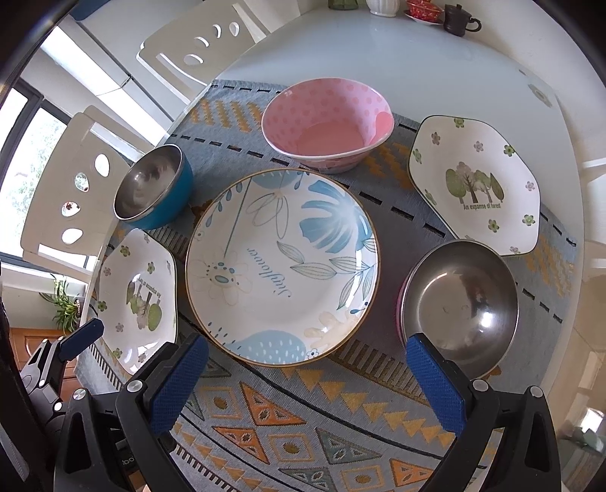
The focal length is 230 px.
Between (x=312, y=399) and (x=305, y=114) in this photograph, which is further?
(x=305, y=114)

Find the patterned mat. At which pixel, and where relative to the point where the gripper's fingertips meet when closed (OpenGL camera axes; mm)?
(303, 427), offset (-4, -127, -70)

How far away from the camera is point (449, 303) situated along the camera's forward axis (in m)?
0.186

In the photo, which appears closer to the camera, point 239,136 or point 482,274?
point 482,274

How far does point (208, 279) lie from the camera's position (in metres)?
0.240

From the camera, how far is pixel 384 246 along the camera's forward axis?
21.2cm

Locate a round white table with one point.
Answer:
[398,56]

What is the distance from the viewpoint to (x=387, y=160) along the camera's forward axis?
224 mm

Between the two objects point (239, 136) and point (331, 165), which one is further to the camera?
point (239, 136)

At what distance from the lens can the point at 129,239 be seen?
11.24 inches

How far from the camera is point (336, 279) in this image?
0.707 feet

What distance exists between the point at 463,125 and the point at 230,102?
34.6 centimetres

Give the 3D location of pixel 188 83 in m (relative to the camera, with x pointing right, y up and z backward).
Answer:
(-0.256, 0.404, -0.346)

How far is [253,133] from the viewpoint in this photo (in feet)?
0.888

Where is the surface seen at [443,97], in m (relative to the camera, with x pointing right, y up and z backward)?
(0.189, 0.233, -0.216)

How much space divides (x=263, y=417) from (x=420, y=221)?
0.847ft

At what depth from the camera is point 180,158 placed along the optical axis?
0.793ft

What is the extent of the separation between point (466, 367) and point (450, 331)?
0.039m

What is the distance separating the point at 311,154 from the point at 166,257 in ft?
0.719
